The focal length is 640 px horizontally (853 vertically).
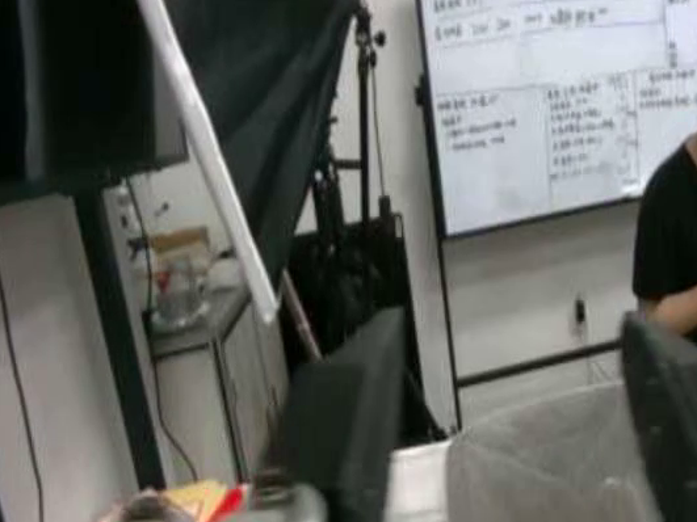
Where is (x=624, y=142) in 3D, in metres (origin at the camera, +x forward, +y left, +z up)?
(2.460, -1.115, 0.364)

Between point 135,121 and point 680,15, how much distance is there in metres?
2.118

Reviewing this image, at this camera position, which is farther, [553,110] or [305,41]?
[553,110]

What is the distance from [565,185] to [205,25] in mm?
1724

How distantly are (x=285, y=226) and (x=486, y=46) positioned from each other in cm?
148.3

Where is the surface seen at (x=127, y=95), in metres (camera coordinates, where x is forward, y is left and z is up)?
(1.219, 0.376, 0.214)

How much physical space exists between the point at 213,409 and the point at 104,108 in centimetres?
79.1

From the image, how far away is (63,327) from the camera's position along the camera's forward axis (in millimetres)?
1269

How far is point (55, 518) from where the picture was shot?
115.5 cm

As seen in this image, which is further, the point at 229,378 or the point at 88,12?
the point at 229,378

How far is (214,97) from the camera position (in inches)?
46.00

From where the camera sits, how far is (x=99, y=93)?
1.109 m

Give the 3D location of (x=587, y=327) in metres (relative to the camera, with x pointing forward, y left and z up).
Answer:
(2.848, -1.126, -0.233)

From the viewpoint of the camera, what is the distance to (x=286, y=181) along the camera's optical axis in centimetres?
121.5

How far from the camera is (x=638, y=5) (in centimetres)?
239.7

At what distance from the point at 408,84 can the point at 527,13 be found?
1.651ft

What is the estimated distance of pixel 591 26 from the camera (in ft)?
7.899

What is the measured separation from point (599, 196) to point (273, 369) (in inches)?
55.14

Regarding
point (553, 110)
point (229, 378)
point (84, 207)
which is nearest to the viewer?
point (84, 207)

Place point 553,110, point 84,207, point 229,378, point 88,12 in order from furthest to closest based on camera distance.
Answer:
point 553,110 > point 229,378 > point 84,207 > point 88,12

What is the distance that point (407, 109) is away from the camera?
259.8cm

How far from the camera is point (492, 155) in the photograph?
2471 millimetres

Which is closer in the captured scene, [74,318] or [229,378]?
[74,318]
